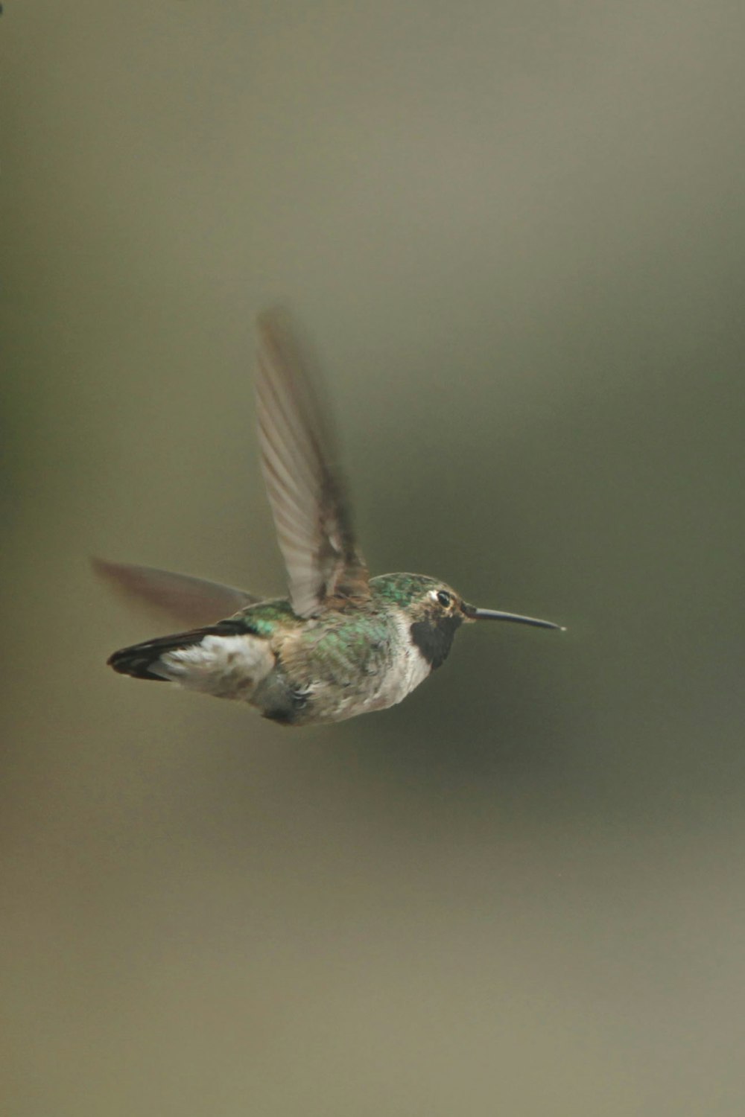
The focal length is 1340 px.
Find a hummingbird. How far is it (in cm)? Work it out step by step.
Pixel: (325, 583)
Endpoints: (268, 312), (312, 724)
Size in the image = √((312 - 268)² + (724 - 312)²) = 414 px
True size ≈ 7.7 cm
Depth = focal length × true size / size in the image = 1340 × 7.7 / 414 = 24.9 cm
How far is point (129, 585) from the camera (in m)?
0.27
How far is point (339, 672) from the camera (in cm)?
24.9
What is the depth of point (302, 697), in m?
0.25
